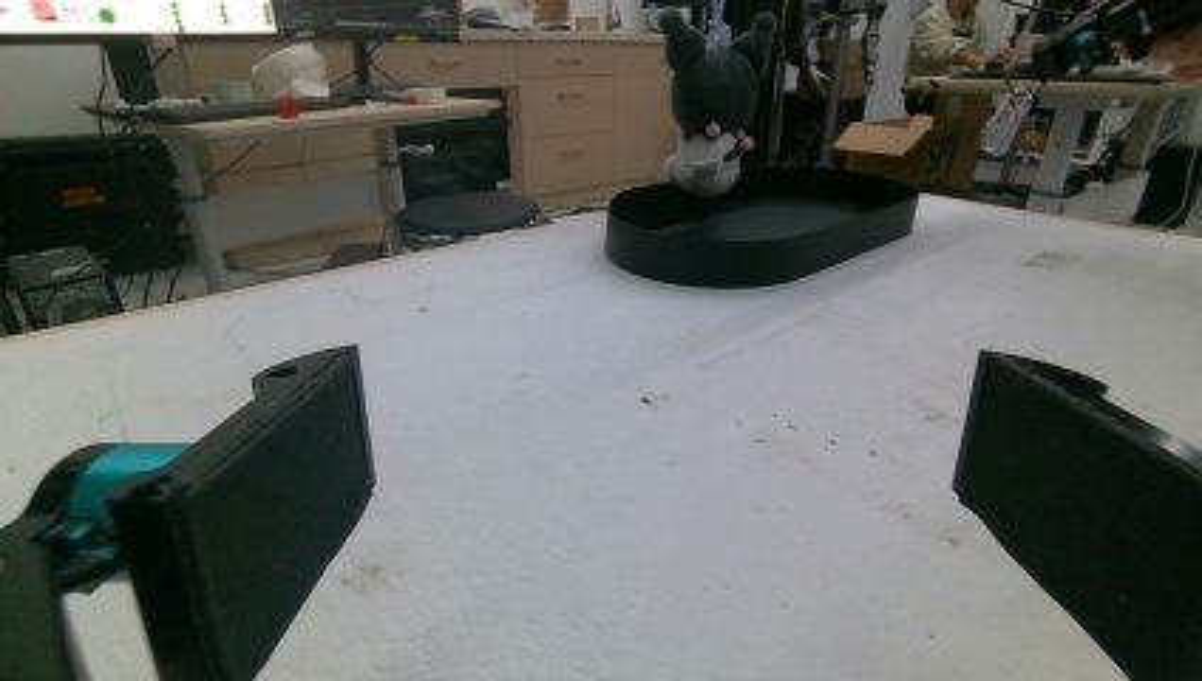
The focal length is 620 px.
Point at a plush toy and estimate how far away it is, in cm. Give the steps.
Pixel: (718, 72)
Opposite edges: (718, 46), (718, 194)
Apparent span = 194 − 46 = 148 px
True span ≈ 11.0 cm
Depth = focal length × true span / apparent span = 620 × 11.0 / 148 = 46.1 cm
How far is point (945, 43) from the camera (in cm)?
239.9
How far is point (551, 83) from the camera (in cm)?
279.0
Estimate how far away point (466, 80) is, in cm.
255.1
